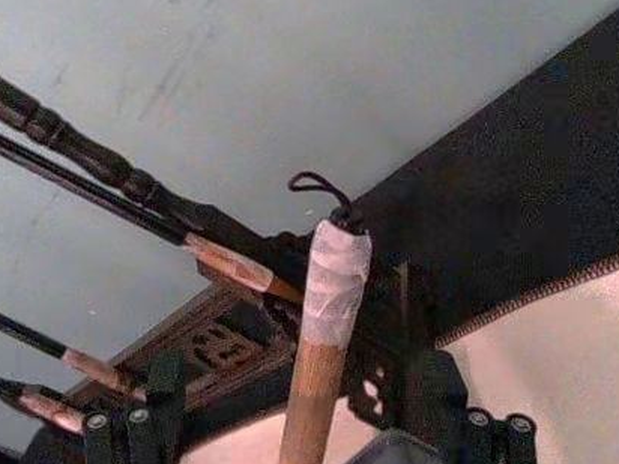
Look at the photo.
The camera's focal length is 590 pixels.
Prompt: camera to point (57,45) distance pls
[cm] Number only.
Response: 36.9

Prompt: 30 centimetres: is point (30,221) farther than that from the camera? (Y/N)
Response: Y

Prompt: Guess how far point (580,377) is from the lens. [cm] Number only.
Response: 22.3

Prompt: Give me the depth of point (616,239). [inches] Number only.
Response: 9.5

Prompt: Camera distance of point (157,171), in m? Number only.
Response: 0.448

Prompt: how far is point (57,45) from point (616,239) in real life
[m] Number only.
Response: 0.337

